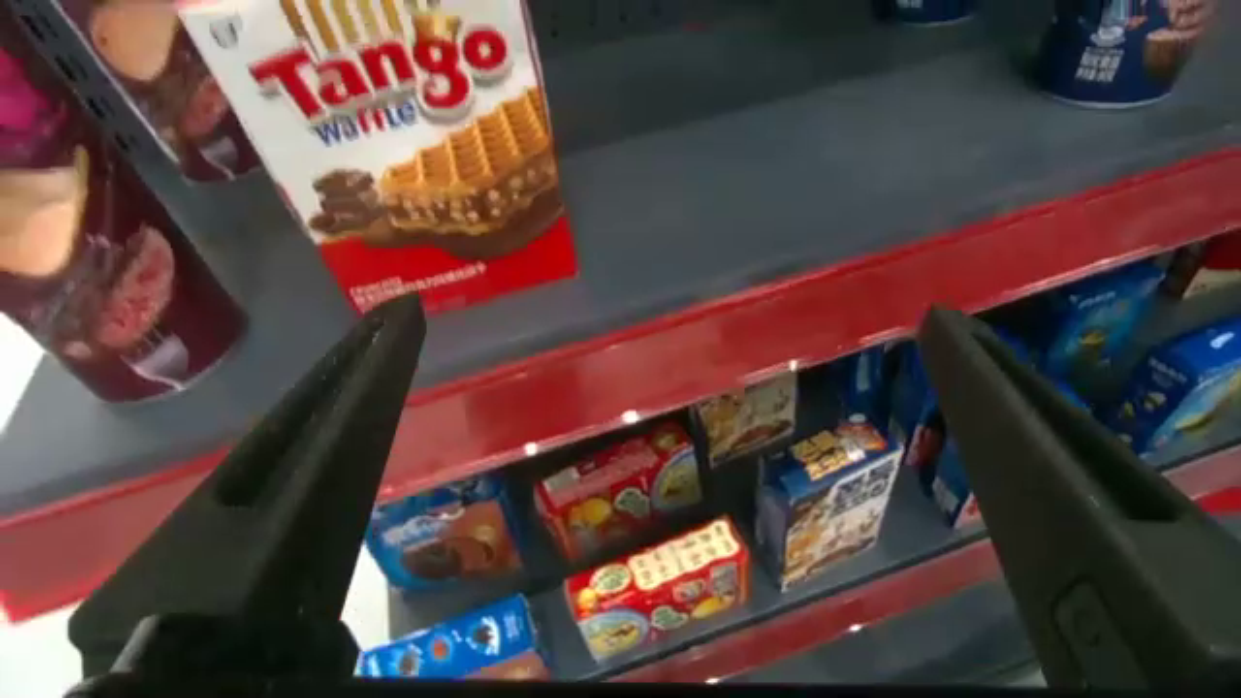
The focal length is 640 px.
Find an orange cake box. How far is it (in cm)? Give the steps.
Position in the image: (679, 582)
Edges: (579, 622), (747, 556)
Size in pixels = √((747 − 579)² + (622 − 556)²) = 180 px
True size ≈ 14.7 cm
Distance from the camera = focal length × true size ÷ size in pixels = 640 × 14.7 ÷ 180 = 52.3 cm
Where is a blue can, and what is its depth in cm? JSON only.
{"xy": [1117, 41], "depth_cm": 30.7}
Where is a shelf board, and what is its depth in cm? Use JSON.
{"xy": [825, 167], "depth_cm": 31.6}
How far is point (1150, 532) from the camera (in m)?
0.076
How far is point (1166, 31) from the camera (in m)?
0.299
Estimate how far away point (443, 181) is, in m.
0.235
